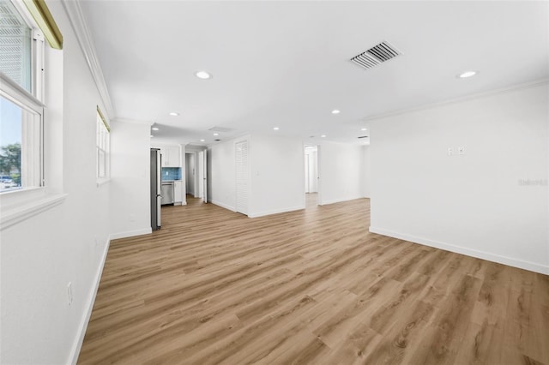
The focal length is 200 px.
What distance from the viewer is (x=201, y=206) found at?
747 cm

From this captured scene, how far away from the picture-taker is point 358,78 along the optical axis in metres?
2.44

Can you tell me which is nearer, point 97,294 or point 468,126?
point 97,294

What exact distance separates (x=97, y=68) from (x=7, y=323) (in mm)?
2428

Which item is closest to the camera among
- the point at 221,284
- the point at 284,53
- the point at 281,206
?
the point at 284,53

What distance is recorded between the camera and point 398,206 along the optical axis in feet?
12.8

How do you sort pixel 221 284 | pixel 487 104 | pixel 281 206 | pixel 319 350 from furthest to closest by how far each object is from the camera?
1. pixel 281 206
2. pixel 487 104
3. pixel 221 284
4. pixel 319 350

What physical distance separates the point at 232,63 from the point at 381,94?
7.21 feet

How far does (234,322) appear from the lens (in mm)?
1730

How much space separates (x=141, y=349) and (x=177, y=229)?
11.2ft

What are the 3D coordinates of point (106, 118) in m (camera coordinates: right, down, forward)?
(-2.83, -1.08, 3.38)

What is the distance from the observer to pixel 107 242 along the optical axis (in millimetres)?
3477

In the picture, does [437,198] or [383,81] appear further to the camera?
[437,198]

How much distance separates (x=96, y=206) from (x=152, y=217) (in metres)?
2.20

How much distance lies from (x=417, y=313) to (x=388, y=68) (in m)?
2.49

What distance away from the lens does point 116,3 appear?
1.37m

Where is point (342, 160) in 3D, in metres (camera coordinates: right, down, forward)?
(2.80, -0.90, 8.23)

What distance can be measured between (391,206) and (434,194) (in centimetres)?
75

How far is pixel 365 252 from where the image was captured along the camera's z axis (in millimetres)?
3223

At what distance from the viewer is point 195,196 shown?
32.8 feet

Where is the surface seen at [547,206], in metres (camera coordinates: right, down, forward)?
(3.47, 0.30, 2.54)

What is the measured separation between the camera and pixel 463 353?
4.79 ft

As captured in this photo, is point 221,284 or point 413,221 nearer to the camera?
point 221,284
